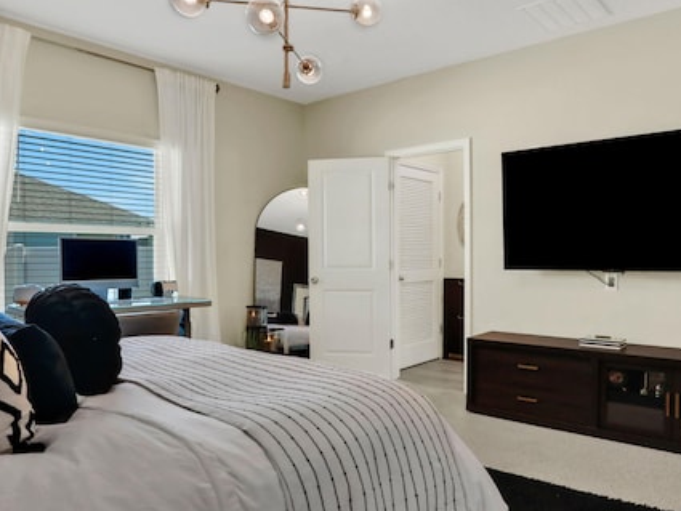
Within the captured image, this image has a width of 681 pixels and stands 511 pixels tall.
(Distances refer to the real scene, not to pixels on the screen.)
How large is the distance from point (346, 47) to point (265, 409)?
3290 millimetres

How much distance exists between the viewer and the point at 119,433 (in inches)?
53.9

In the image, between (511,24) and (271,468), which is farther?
(511,24)

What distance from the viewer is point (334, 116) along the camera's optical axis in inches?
215

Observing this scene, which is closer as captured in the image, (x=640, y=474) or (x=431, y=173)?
(x=640, y=474)

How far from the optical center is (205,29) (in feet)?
12.7

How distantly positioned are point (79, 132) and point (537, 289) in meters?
3.57

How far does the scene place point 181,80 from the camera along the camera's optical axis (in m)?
4.63

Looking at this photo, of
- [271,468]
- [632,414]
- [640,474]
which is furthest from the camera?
[632,414]

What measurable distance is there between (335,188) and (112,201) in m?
1.84

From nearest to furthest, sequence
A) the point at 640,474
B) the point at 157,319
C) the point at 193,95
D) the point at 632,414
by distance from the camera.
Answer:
the point at 640,474 < the point at 632,414 < the point at 157,319 < the point at 193,95

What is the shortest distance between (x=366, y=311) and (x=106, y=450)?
3.69 metres

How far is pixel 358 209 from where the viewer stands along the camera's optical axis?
194 inches

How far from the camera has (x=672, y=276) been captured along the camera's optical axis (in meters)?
3.27

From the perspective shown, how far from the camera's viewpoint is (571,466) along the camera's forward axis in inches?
109

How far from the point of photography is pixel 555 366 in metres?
3.39

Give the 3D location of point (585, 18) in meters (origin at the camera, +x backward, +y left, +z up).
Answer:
(-3.43, -1.64, 1.58)

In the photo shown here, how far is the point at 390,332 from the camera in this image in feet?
15.8

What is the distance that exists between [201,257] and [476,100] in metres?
2.64

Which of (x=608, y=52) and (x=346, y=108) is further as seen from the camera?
(x=346, y=108)

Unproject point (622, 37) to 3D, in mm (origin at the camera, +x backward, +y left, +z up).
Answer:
(-3474, -1918, 1483)

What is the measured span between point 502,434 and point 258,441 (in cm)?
240

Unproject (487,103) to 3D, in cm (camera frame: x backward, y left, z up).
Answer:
(-421, -119, 122)
